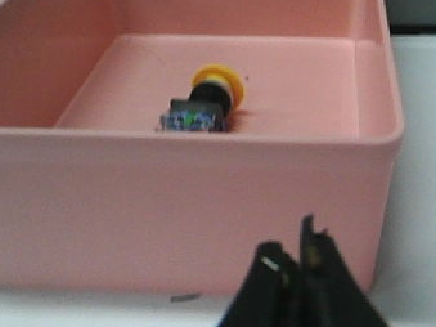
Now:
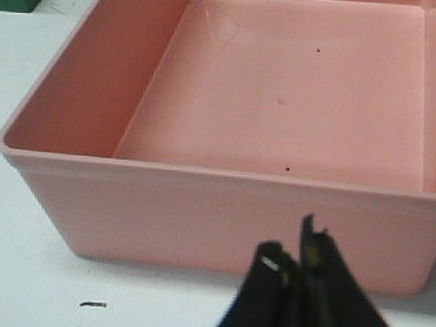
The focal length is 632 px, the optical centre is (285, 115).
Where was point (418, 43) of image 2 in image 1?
[350, 68]
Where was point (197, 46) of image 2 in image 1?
[118, 80]
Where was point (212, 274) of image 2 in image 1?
[129, 296]
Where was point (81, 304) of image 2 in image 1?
out of view
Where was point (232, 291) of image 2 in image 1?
[149, 312]
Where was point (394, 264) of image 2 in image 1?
hidden
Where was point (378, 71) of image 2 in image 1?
[310, 94]
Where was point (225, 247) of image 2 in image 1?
[139, 253]
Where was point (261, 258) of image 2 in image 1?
on the gripper
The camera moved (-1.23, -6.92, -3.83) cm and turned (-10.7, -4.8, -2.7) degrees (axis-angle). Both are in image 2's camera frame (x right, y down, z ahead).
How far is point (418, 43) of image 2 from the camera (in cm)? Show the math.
In image 1: (350, 68)
Lens distortion: small
Without the rotation = (350, 68) rotated by (10.7, 4.8, 2.7) degrees = (412, -51)
Parallax in y = -51 - 43 = -94 px
Pixels from centre = -51 - 115 = -166 px
Depth = (focal length * move down - pixels from centre * move ahead) / parallax = (632 * (-6.92) - (-166) * (-3.83)) / (-94) = (-4373.44 - 635.78) / (-94) = -5009.22 / (-94) = 53.3 cm
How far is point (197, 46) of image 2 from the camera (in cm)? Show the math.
In image 1: (118, 80)
Lens distortion: small
Without the rotation = (118, 80) rotated by (10.7, 4.8, 2.7) degrees = (174, -46)
Parallax in y = -46 - 46 = -92 px
Pixels from centre = -46 - 115 = -161 px
Depth = (focal length * move down - pixels from centre * move ahead) / parallax = (632 * (-6.92) - (-161) * (-3.83)) / (-92) = (-4373.44 - 616.63) / (-92) = -4990.07 / (-92) = 54.2 cm
